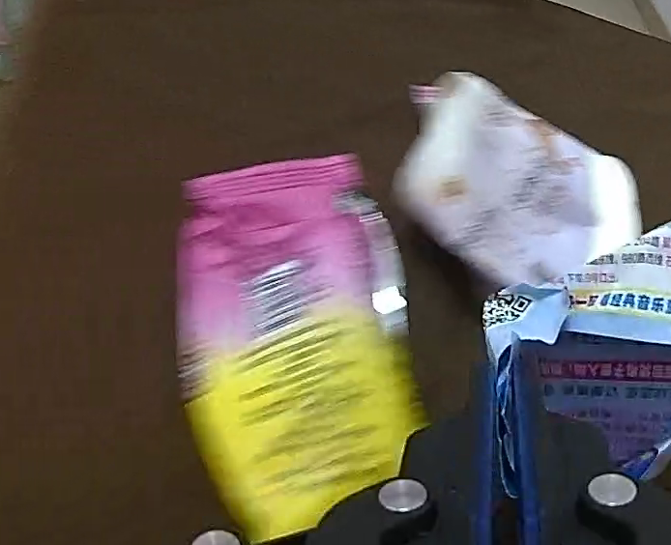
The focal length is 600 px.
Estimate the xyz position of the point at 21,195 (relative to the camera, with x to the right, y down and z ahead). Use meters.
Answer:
(-0.110, -0.023, 0.183)

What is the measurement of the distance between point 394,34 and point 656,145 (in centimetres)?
15.2

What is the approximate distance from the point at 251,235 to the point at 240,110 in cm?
7.2

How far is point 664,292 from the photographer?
12.4cm

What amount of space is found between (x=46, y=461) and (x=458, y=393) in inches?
4.73

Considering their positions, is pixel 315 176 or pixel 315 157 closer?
pixel 315 176

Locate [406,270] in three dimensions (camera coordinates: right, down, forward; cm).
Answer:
(2.3, -0.1, 19.6)

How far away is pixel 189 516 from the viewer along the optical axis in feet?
0.453

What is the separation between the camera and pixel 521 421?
0.095 meters

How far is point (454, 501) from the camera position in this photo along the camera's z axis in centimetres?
7.8

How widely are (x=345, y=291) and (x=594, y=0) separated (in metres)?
1.613

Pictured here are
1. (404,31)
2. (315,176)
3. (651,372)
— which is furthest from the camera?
(404,31)

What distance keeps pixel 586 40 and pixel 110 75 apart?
0.925ft

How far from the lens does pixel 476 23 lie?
12.02 inches

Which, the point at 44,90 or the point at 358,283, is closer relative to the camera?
the point at 358,283

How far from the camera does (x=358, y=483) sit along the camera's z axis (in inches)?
5.14

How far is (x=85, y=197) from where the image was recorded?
0.187 meters

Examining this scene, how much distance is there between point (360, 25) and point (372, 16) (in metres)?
0.014

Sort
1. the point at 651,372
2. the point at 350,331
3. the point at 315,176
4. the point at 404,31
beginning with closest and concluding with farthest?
the point at 651,372
the point at 350,331
the point at 315,176
the point at 404,31

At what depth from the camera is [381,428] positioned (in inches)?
5.44

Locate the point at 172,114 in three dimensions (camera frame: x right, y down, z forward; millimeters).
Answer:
(-65, -58, 217)

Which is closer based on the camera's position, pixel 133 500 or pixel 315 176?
pixel 133 500

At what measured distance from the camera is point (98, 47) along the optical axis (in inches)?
9.18
